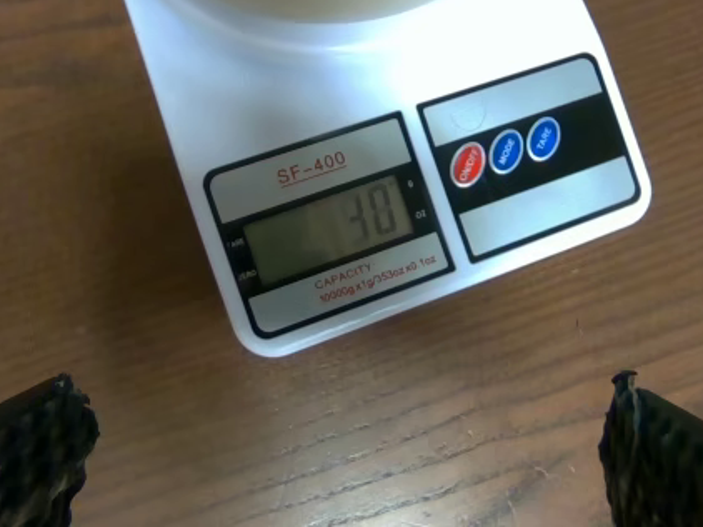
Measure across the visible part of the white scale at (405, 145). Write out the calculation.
Actual size ≈ 14.7 cm
Edge pixels: (173, 152), (587, 14)
Size in pixels = √((587 − 173)² + (152 − 14)²) = 436 px
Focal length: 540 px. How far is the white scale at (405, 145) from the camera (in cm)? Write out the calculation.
Distance from the camera = focal length × actual size / size in pixels = 540 × 14.7 / 436 = 18.2 cm
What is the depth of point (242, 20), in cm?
16.7
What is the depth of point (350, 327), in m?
0.173
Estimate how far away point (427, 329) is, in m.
0.187
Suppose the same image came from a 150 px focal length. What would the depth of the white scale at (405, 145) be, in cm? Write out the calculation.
Distance from the camera = focal length × actual size / size in pixels = 150 × 14.7 / 436 = 5.1 cm
